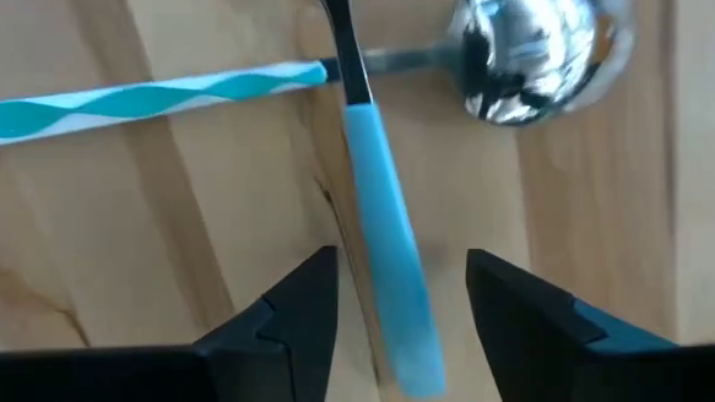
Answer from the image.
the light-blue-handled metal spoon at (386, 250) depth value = 10.1 cm.
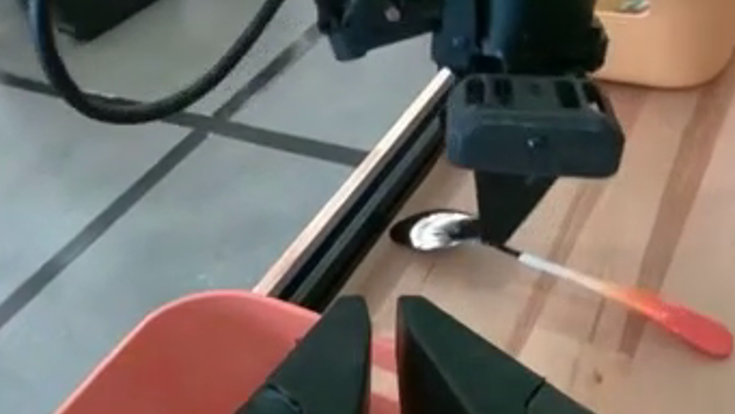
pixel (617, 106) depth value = 43.3 cm.
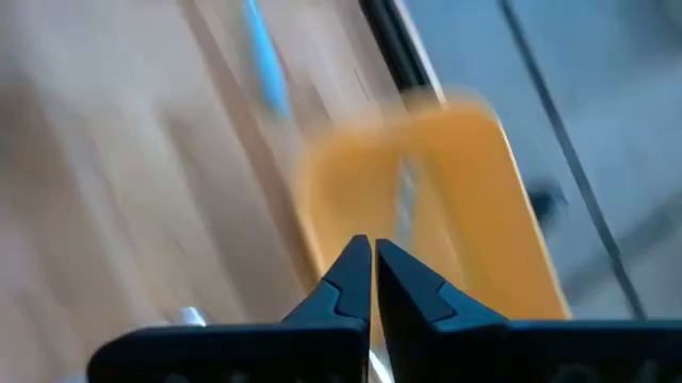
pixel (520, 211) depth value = 21.9 cm.
